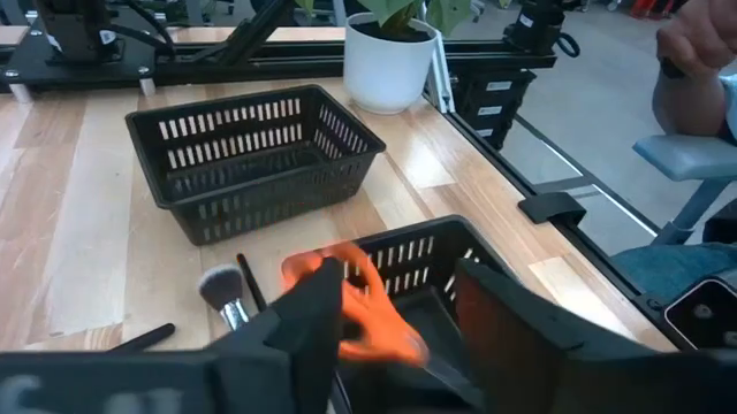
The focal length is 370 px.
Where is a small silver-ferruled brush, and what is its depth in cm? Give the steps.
Location: (221, 283)
Opposite edges: (219, 266), (225, 322)
Size in pixels = sqrt((225 - 219)^2 + (322 - 266)^2) = 56 px
Physical size: about 3.4 cm
Distance from the camera = focal length * physical size / size in pixels = 370 * 3.4 / 56 = 22.5 cm
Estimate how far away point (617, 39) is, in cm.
374.4
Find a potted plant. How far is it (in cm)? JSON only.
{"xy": [389, 39], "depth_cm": 37.5}
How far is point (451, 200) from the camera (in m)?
0.323
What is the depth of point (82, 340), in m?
0.197
